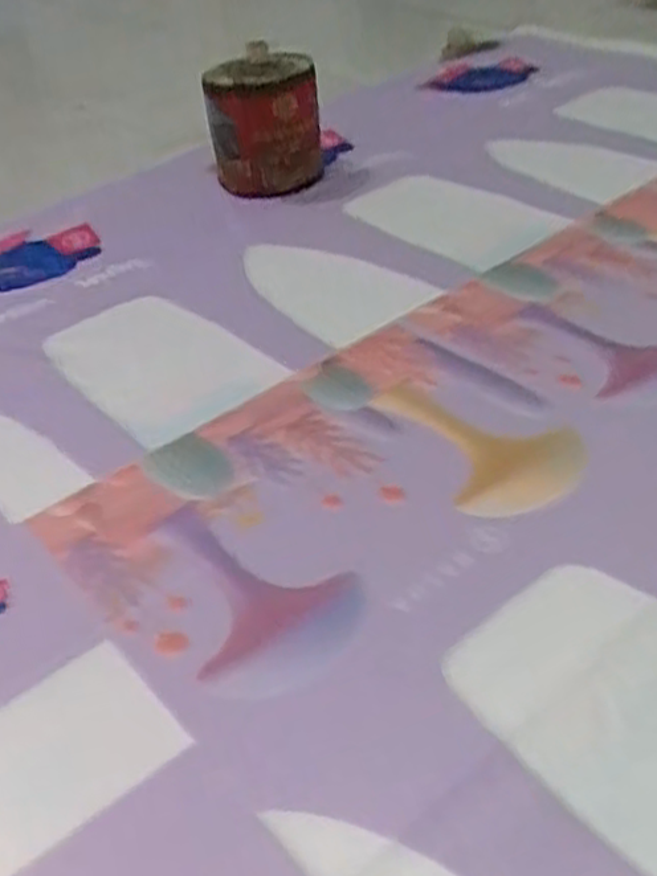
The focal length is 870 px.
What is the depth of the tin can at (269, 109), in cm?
113.1
